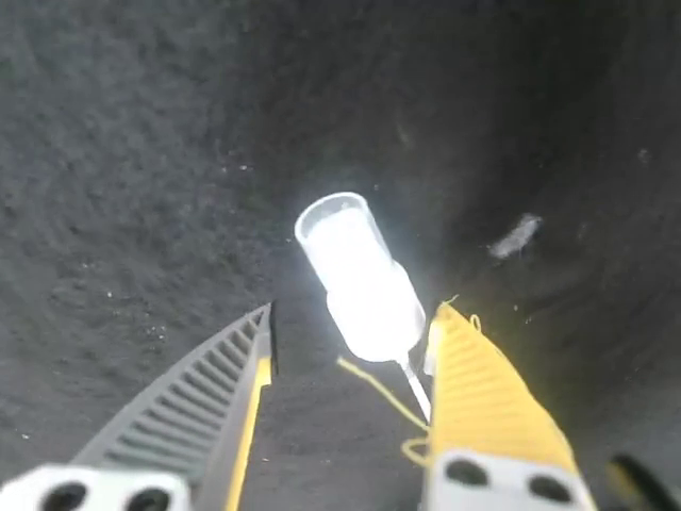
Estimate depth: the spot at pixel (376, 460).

20.6 cm

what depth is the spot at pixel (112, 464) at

7.8 cm

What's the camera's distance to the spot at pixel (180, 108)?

10.3 cm

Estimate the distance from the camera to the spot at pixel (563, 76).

10.6 cm

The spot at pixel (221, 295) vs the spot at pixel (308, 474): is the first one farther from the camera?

no

